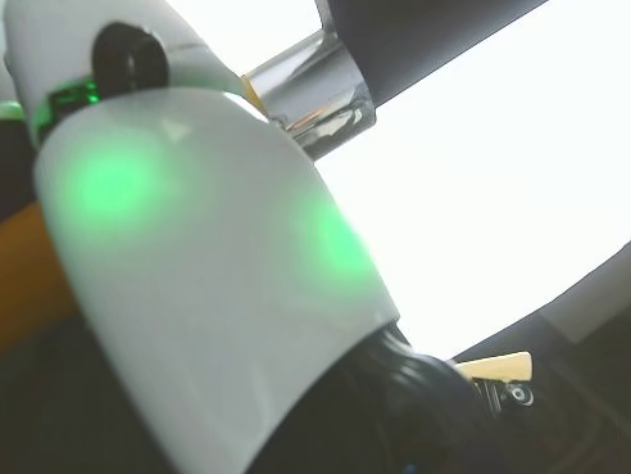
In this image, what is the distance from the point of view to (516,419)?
0.324m

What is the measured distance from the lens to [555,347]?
1.862 metres

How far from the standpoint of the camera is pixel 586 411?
179.0 centimetres

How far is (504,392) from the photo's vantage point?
0.334m

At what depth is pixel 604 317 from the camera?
1825mm

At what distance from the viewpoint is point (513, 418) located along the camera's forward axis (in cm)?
32.4

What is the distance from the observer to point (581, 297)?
184.7 centimetres
